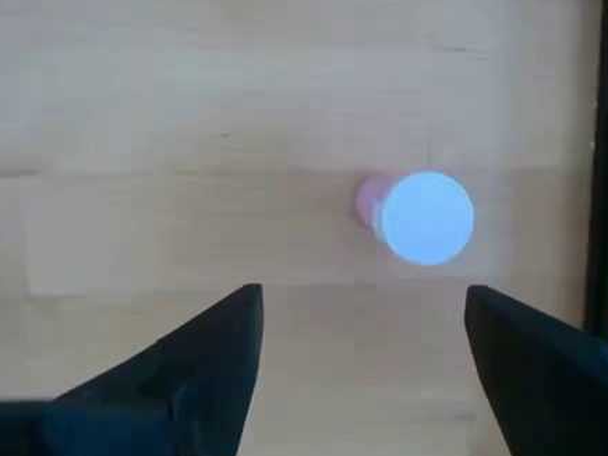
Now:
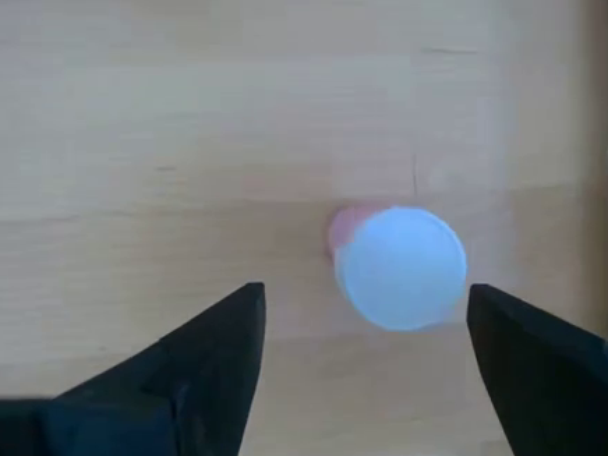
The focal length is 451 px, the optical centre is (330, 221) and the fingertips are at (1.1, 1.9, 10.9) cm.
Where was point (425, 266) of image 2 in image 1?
[443, 216]
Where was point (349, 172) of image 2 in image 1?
[372, 146]
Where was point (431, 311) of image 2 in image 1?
[450, 252]
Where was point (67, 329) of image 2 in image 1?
[135, 268]
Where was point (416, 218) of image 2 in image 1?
[440, 180]
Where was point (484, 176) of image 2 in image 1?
[486, 157]
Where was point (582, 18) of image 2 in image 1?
[575, 27]
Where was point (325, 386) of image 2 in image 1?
[340, 326]
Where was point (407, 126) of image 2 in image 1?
[424, 110]
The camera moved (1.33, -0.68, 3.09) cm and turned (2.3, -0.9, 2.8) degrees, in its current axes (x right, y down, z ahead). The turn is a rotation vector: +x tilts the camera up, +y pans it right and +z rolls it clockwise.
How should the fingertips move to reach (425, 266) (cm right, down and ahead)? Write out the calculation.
In image 1: (443, 216)
Lens distortion: small
With the camera's turn undone = (443, 216) rotated by (-2.3, 0.9, -2.8) degrees = (451, 228)
Shift in y = 228 − 266 = -38 px
Pixels from centre = 228 − 221 = 7 px
Depth = (focal length × move down − pixels from centre × move ahead) ÷ shift = (451 × (-0.68) − 7 × 3.09) ÷ (-38) = (-306.68 − 21.63) ÷ (-38) = -328.31 ÷ (-38) = 8.6 cm
Right of the camera = (x − centre x) × depth ÷ focal length = (425 − 330) × 8.6 ÷ 451 = 1.8 cm
Down from the camera = (y − centre y) × depth ÷ focal length = (266 − 221) × 8.6 ÷ 451 = 0.9 cm
From the fingertips = (right, down, depth) − fingertips = (1.8, 0.9, 8.6) − (1.1, 1.9, 10.9) = (0.7, -1.0, -2.3) cm
Would closing now pinch that exact spot? maybe
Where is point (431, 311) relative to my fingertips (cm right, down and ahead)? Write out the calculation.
In image 1: (450, 252)
Lens distortion: small
With the camera's turn undone = (450, 252) rotated by (-2.3, 0.9, -2.8) degrees = (460, 264)
Shift in y = 264 − 311 = -47 px
Pixels from centre = 264 − 221 = 43 px
Depth = (focal length × move down − pixels from centre × move ahead) ÷ shift = (451 × (-0.68) − 43 × 3.09) ÷ (-47) = (-306.68 − 132.87) ÷ (-47) = -439.55 ÷ (-47) = 9.4 cm
Right of the camera = (x − centre x) × depth ÷ focal length = (431 − 330) × 9.4 ÷ 451 = 2.1 cm
Down from the camera = (y − centre y) × depth ÷ focal length = (311 − 221) × 9.4 ÷ 451 = 1.9 cm
From the fingertips = (right, down, depth) − fingertips = (2.1, 1.9, 9.4) − (1.1, 1.9, 10.9) = (1.0, 0.0, -1.5) cm
Would closing now pinch that exact spot? yes
